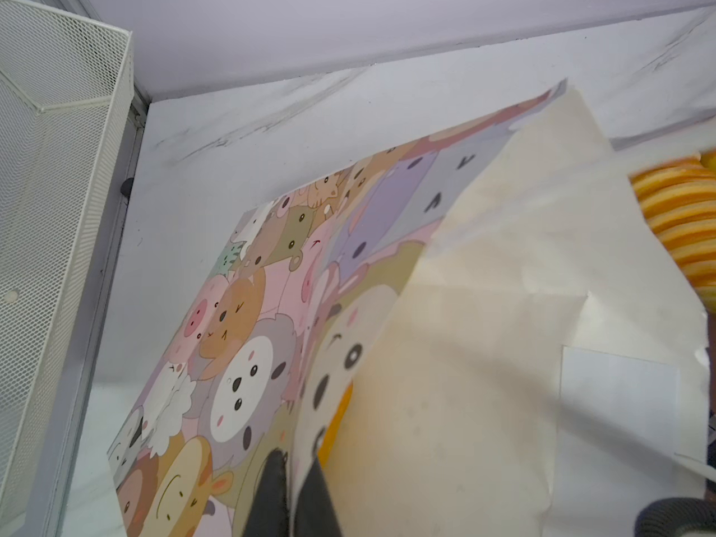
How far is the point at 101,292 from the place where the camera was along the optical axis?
39.4cm

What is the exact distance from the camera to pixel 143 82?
1.651ft

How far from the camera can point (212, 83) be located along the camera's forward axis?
514 millimetres

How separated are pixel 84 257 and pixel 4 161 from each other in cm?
15.6

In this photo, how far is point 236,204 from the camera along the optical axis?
16.67 inches

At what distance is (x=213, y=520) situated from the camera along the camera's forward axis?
11.9 cm

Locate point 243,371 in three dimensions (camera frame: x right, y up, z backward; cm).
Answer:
(-4.9, -4.0, -15.4)

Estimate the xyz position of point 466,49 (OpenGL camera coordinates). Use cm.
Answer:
(12.8, 25.2, -48.9)

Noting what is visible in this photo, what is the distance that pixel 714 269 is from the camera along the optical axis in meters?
0.329

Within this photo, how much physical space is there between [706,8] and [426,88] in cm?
30.9

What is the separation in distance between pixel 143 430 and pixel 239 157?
13.08 inches

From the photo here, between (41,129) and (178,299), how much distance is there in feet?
0.659

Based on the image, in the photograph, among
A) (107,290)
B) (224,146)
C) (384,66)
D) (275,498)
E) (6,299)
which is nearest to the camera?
(275,498)

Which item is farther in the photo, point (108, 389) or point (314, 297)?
point (108, 389)

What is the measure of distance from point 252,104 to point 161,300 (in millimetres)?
264

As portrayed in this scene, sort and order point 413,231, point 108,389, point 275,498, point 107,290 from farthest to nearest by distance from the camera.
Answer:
point 107,290, point 108,389, point 413,231, point 275,498

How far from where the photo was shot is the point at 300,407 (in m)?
0.079

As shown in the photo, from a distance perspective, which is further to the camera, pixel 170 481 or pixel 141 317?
pixel 141 317

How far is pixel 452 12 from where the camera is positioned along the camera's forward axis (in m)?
0.477

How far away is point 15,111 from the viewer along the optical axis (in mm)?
292

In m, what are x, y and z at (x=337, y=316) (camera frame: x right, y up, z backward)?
(-0.006, -0.011, -0.093)

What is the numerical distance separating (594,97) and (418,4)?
0.710ft

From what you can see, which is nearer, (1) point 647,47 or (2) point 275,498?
(2) point 275,498
